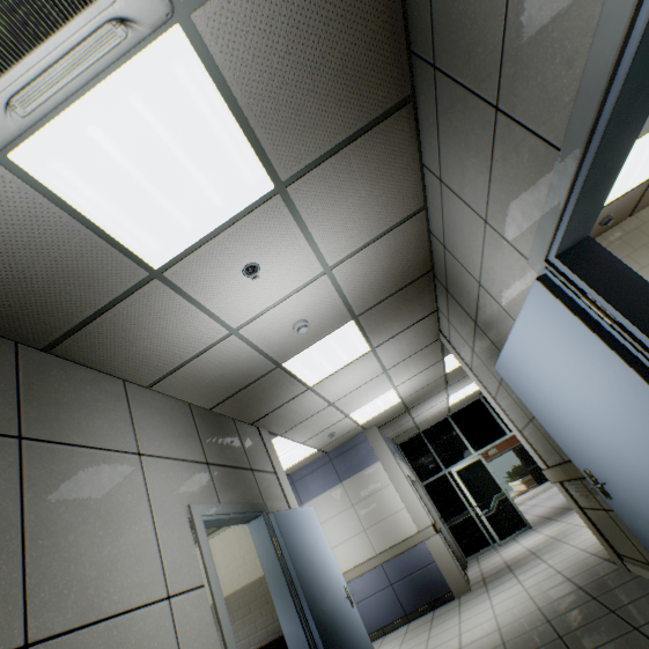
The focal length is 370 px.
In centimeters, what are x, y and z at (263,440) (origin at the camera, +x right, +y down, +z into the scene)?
(-88, 164, 517)

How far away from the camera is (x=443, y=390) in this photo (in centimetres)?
848

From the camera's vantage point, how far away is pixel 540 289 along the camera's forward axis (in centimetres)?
212

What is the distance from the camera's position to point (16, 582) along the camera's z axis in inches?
62.8

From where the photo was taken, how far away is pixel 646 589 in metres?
3.36

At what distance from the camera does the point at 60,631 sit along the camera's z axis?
164 centimetres

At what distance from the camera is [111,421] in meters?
2.72

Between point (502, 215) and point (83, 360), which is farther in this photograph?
point (83, 360)

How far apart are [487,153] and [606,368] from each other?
1277mm

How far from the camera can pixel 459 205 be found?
2.68 m

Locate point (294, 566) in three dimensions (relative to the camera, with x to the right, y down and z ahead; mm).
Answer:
(-316, 2495, 3738)

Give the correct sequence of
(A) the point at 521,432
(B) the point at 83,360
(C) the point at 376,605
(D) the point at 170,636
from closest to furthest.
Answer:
(D) the point at 170,636, (B) the point at 83,360, (A) the point at 521,432, (C) the point at 376,605

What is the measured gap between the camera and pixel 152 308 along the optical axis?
8.69ft

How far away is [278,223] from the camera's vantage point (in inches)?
102

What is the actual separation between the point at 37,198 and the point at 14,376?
1144 mm

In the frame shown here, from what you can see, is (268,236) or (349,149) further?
(268,236)

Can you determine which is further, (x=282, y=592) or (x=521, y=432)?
(x=521, y=432)

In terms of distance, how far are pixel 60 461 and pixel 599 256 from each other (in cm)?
322

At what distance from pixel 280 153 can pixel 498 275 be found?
175 cm

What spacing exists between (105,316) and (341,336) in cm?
249

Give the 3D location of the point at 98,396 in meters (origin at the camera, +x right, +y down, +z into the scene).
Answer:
(-1.74, 0.55, 2.75)

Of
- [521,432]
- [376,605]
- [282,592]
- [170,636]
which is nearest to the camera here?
[170,636]

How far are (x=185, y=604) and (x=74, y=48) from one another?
3080mm
